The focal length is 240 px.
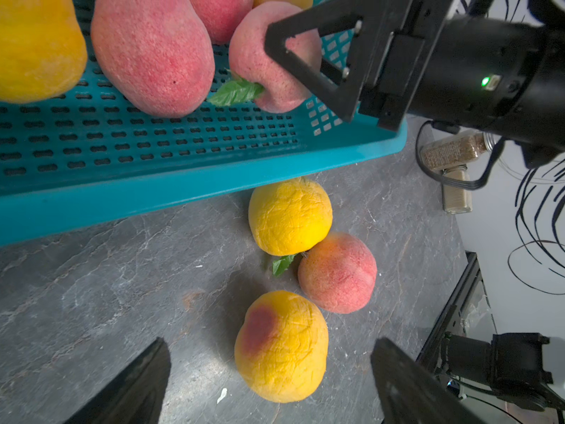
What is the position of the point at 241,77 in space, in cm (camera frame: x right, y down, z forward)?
(-3.2, -9.7, 18.2)

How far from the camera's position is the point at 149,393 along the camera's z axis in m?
0.076

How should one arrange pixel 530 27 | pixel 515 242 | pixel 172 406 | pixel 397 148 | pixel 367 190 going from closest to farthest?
1. pixel 530 27
2. pixel 172 406
3. pixel 397 148
4. pixel 367 190
5. pixel 515 242

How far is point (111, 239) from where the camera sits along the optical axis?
0.165 metres

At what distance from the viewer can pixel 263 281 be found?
24.0 cm

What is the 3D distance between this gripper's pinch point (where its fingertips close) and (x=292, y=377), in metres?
0.093

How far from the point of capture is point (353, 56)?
141mm

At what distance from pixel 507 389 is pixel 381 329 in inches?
8.22

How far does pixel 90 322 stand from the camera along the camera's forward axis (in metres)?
0.152

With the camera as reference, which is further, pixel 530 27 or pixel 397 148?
pixel 397 148

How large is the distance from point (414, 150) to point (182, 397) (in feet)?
1.787

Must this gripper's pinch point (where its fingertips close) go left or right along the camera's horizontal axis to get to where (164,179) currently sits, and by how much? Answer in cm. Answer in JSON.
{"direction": "left", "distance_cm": 4.3}

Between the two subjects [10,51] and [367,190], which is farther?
[367,190]

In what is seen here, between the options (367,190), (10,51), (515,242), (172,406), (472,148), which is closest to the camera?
(10,51)

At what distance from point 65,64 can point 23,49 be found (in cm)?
1.9

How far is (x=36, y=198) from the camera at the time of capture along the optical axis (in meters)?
0.070

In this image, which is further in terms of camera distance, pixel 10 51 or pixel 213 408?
pixel 213 408

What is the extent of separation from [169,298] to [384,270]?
31.8 centimetres

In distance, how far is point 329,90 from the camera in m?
0.156

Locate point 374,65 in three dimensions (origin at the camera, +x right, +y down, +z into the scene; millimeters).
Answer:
(52, -78, 138)

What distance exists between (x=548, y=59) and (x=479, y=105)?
0.031m

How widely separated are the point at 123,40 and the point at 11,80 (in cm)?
5.7

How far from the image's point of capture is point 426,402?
6.6 cm

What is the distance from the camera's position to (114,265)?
16.5cm

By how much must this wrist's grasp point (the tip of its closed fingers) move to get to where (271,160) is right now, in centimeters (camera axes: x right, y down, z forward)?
(-0.2, -7.8, 3.7)

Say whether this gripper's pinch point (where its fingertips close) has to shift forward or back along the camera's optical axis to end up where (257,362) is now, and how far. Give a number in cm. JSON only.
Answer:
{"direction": "forward", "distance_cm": 7.5}

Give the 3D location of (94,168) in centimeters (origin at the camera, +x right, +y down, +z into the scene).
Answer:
(-13.4, -2.9, 16.2)
